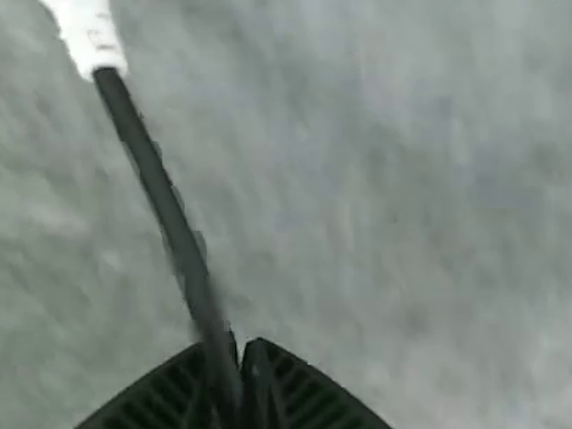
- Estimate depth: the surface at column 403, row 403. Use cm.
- The depth is 20 cm.
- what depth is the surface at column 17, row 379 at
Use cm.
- Approximately 19 cm.
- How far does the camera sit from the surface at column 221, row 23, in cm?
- The surface at column 221, row 23 sits about 16 cm away.
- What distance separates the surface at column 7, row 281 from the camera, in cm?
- Depth: 18 cm.
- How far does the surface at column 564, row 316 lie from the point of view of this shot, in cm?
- I'd say 19 cm.
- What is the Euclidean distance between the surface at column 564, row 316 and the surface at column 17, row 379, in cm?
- That's roughly 17 cm.
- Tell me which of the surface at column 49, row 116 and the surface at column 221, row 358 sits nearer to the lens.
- The surface at column 221, row 358 is nearer.
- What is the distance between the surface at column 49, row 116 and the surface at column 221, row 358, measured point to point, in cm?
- Estimated: 9 cm.
